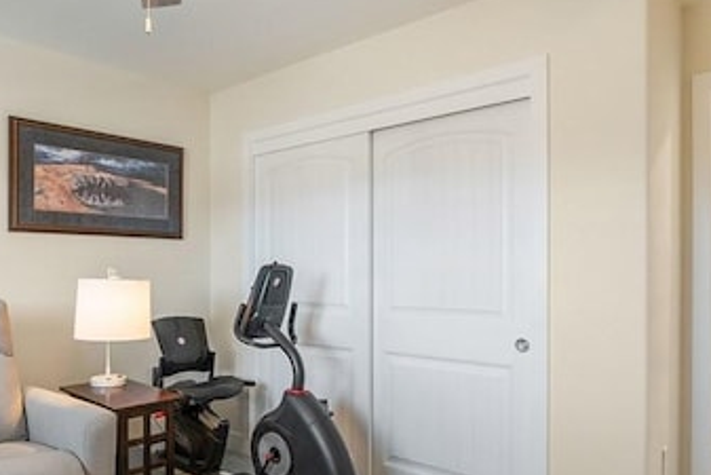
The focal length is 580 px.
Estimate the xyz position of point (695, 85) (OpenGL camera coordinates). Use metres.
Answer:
(1.54, 0.69, -2.90)

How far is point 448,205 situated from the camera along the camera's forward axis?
289cm

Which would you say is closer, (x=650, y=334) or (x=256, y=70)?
(x=650, y=334)

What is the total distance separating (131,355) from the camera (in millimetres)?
3370

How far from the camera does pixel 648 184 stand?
2.33 meters

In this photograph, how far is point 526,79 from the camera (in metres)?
2.62

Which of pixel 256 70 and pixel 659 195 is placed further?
pixel 256 70

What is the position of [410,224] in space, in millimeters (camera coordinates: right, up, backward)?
(263, 58, -3019)

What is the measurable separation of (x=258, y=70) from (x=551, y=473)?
8.80ft

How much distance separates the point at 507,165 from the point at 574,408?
1072 mm

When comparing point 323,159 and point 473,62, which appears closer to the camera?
point 473,62

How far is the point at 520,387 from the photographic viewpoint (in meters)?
2.59

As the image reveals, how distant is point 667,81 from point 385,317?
5.37 ft

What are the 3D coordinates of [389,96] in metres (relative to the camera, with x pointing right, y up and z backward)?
(0.16, 0.71, -3.06)

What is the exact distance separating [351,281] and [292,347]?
0.58 meters

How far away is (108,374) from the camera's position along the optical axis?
9.13 ft

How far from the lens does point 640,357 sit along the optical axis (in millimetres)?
2282

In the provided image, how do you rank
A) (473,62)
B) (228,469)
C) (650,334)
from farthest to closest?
(228,469) → (473,62) → (650,334)

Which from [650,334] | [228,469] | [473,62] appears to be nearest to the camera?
[650,334]

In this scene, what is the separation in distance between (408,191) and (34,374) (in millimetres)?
2200

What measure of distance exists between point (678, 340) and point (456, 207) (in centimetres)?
114

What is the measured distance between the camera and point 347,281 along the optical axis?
3.23 metres

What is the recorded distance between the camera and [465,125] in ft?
9.38
